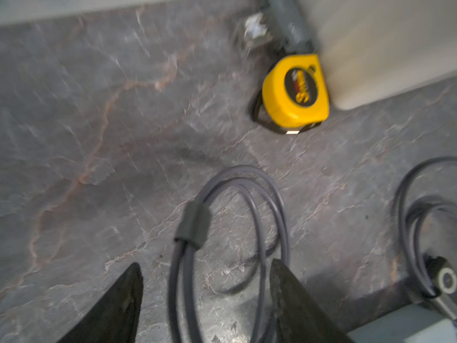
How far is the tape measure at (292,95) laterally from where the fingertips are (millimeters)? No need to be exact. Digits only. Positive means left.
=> -74
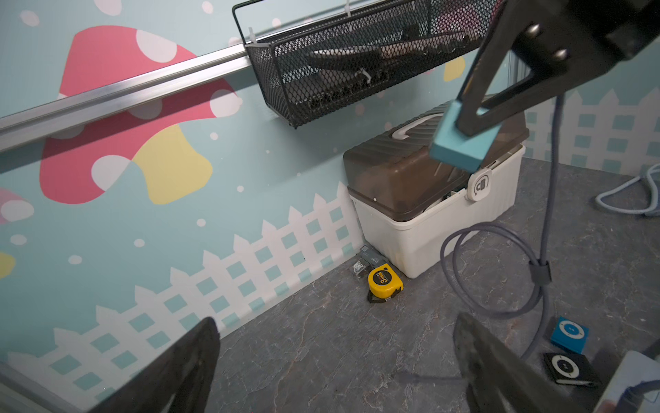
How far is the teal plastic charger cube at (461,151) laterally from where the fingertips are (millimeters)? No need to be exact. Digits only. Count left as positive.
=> -104
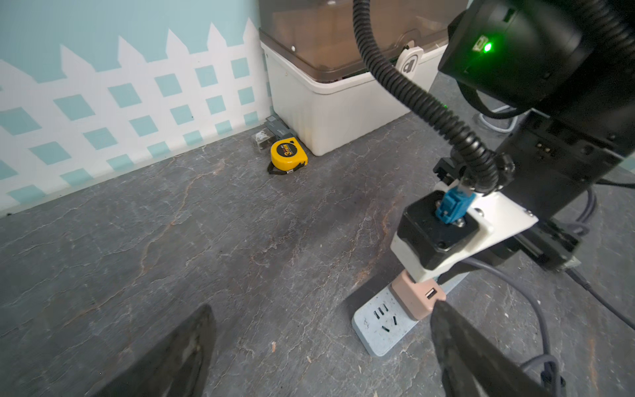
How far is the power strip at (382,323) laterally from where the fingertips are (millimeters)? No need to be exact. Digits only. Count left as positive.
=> -65
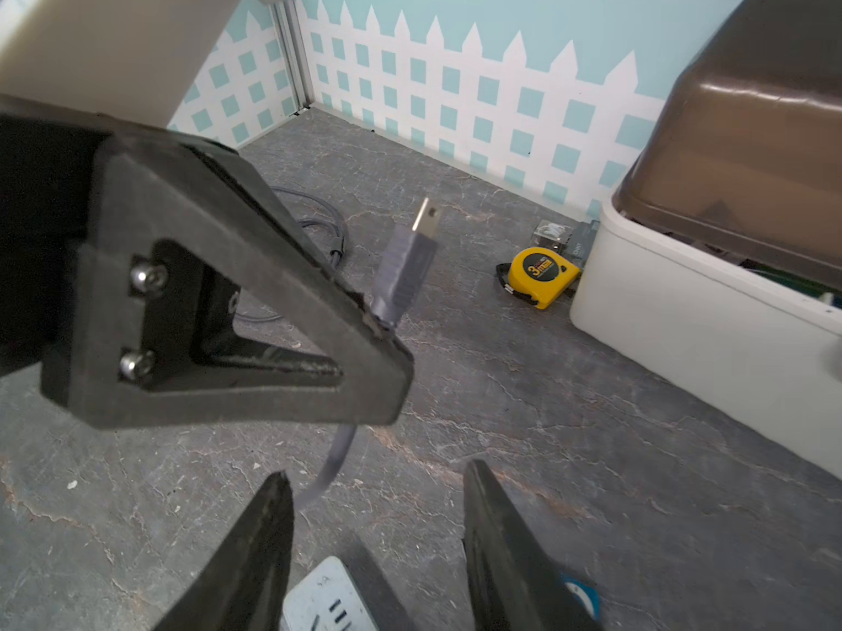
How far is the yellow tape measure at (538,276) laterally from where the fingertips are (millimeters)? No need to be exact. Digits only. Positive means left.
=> -165
